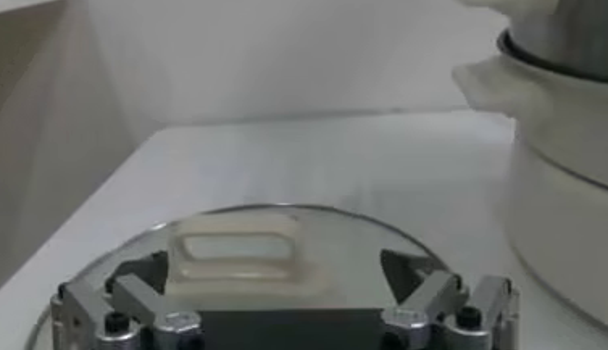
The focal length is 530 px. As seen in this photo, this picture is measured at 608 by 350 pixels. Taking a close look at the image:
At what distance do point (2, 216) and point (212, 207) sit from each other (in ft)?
1.695

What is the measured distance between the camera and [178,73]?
708mm

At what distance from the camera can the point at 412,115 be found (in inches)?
26.81

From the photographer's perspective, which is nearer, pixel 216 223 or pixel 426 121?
pixel 216 223

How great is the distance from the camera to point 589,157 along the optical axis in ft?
0.970

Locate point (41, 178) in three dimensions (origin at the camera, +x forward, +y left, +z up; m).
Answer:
(0.786, 0.408, -0.006)

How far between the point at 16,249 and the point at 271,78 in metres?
0.520

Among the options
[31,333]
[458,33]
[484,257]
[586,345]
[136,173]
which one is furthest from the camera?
[458,33]

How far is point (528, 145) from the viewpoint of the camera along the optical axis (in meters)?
0.350

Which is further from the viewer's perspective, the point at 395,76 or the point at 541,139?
the point at 395,76

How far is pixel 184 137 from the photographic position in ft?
2.231

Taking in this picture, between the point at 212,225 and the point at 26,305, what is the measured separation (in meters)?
0.172

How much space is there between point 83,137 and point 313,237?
0.479m

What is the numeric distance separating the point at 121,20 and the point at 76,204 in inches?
11.81

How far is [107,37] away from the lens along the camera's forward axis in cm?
69.6

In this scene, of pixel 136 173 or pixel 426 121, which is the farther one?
pixel 426 121

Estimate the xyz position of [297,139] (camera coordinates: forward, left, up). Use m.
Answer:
(0.640, 0.009, 0.043)

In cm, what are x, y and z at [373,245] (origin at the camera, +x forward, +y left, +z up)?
(41.4, -5.1, -5.3)

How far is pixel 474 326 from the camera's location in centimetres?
16.5

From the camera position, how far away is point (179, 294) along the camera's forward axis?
0.343 m

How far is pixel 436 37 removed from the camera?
0.663m

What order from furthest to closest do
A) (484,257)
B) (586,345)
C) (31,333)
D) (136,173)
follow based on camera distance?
(136,173) > (484,257) > (31,333) > (586,345)

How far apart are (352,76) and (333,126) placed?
2.94 inches
